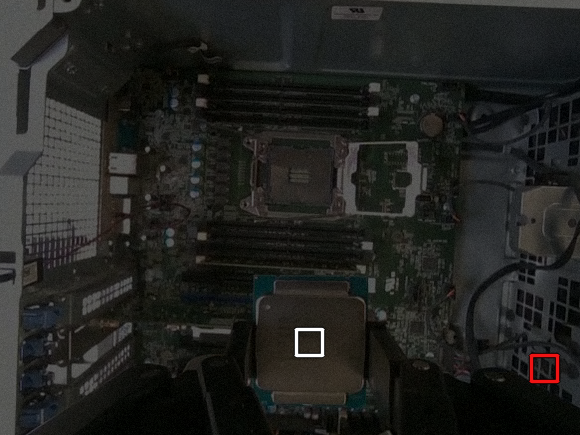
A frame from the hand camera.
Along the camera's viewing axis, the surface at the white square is 6 in out.
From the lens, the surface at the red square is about 13 in away.
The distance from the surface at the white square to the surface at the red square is 11 in.
